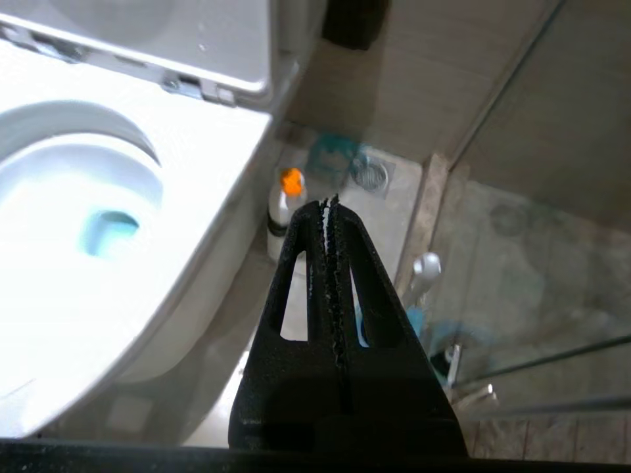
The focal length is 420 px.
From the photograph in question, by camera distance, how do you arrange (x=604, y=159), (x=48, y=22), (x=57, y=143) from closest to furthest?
(x=48, y=22), (x=57, y=143), (x=604, y=159)

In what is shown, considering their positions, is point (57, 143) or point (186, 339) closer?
point (57, 143)

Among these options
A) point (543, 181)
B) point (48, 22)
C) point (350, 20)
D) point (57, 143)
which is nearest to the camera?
point (48, 22)

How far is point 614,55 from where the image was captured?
65.6 cm

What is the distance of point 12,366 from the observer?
470 mm

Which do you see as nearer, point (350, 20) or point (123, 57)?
point (123, 57)

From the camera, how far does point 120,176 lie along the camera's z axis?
23.30 inches

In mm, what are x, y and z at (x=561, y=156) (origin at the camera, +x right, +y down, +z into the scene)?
(467, -154, 844)

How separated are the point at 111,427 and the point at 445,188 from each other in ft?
2.652

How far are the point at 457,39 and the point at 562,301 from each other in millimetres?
554

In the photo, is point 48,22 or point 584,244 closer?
point 48,22

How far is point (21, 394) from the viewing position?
0.360 meters

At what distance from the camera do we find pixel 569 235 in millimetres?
958

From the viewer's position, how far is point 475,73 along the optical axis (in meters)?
0.760

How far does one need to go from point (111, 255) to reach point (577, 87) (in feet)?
2.576

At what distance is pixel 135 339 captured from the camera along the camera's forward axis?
397mm

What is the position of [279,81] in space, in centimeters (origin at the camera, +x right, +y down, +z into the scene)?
(-4.5, -18.7, 50.8)

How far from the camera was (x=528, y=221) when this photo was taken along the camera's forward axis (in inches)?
37.96

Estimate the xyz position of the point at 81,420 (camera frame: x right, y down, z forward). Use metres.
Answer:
(-0.417, 0.327, 0.718)

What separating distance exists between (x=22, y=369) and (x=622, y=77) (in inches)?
36.46

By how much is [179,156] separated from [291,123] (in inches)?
22.83

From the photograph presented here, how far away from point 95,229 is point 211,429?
40.0cm

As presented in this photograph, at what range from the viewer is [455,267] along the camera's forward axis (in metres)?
0.893
